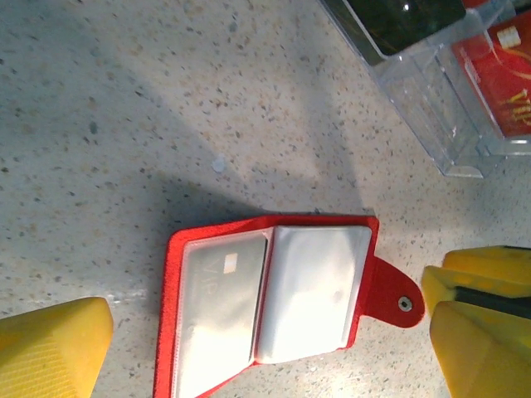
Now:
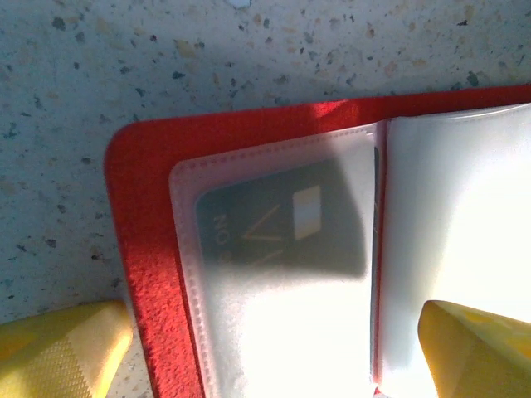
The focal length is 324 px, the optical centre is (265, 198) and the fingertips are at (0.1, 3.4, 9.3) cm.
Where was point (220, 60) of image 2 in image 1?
[206, 192]
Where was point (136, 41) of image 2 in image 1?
[172, 180]
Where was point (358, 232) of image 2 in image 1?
[249, 274]
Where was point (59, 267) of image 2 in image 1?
[109, 274]
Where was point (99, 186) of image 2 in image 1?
[138, 238]
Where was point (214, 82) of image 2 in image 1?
[201, 200]
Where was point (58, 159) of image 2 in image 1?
[124, 224]
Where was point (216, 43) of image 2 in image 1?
[205, 185]
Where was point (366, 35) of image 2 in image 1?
[270, 188]
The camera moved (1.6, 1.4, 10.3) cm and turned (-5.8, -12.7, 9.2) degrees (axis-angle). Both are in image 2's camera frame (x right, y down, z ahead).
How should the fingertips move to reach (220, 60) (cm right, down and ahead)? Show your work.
In image 1: (206, 192)
Lens distortion: small
Corrected for the turn = (206, 192) rotated by (5.8, 12.7, -9.2) degrees = (275, 163)
Shift in y = 163 - 60 = 103 px
Pixels from centre = 163 - 198 = -35 px
Depth = (focal length * move down - pixels from centre * move ahead) / shift = (324 * 1.4 - (-35) * 10.3) / 103 = (453.6 - (-360.5)) / 103 = 814.1 / 103 = 7.9 cm
Right of the camera = (x - centre x) * depth / focal length = (220 - 265) * 7.9 / 324 = -1.1 cm
Down from the camera = (y - centre y) * depth / focal length = (60 - 198) * 7.9 / 324 = -3.4 cm
Offset = (right, down, depth) - fingertips = (-1.1, -3.4, 7.9) - (0.1, 3.4, 9.3) = (-1.2, -6.8, -1.4) cm
Between the fingers? no
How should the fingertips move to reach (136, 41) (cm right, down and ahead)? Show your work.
In image 1: (172, 180)
Lens distortion: small
Corrected for the turn = (172, 180) rotated by (5.8, 12.7, -9.2) degrees = (241, 157)
Shift in y = 157 - 41 = 116 px
Pixels from centre = 157 - 198 = -41 px
Depth = (focal length * move down - pixels from centre * move ahead) / shift = (324 * 1.4 - (-41) * 10.3) / 116 = (453.6 - (-422.3)) / 116 = 875.9 / 116 = 7.6 cm
Right of the camera = (x - centre x) * depth / focal length = (136 - 265) * 7.6 / 324 = -3.0 cm
Down from the camera = (y - centre y) * depth / focal length = (41 - 198) * 7.6 / 324 = -3.7 cm
Offset = (right, down, depth) - fingertips = (-3.0, -3.7, 7.6) - (0.1, 3.4, 9.3) = (-3.1, -7.1, -1.7) cm
Between the fingers? no
